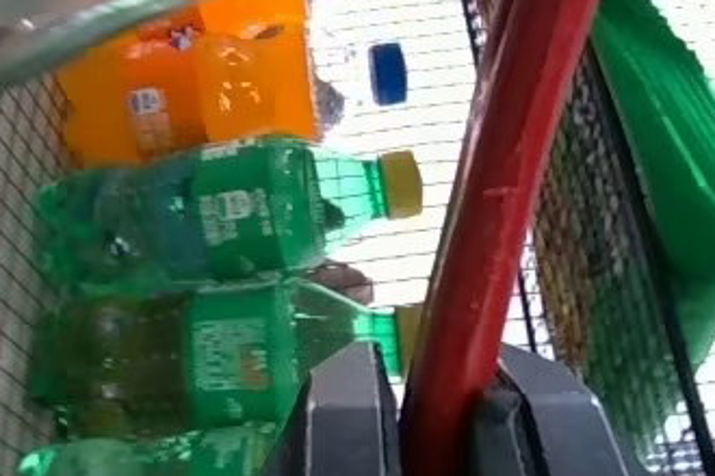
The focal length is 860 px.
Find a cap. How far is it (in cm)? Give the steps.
Location: (399, 169)
Edges: (395, 151), (409, 217)
Size in the image = √((409 - 395)² + (217 - 151)²) = 67 px
Real size ≈ 2.9 cm
Depth = focal length × real size / size in the image = 860 × 2.9 / 67 = 37.2 cm
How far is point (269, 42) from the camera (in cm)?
40.7
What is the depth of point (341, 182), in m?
0.37
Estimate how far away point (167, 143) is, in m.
0.40
